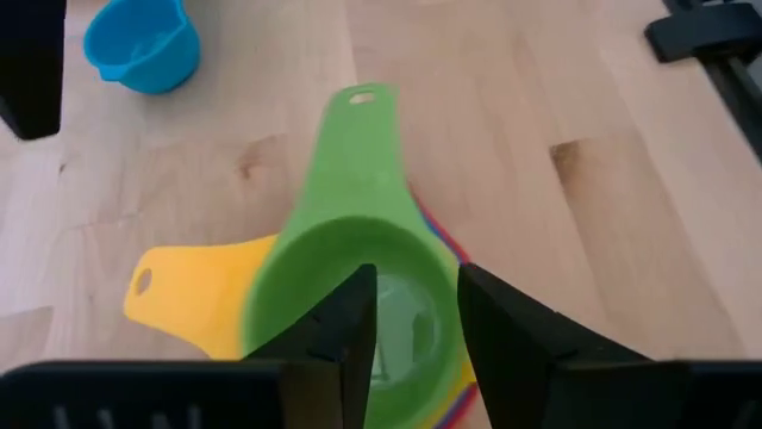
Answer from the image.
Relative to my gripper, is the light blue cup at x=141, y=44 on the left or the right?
left
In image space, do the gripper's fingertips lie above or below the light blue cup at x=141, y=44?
below
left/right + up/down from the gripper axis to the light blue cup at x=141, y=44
left by 7.0 in, up by 3.1 in
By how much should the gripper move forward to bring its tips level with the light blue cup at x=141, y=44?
7.4 in
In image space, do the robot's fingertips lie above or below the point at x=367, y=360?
above
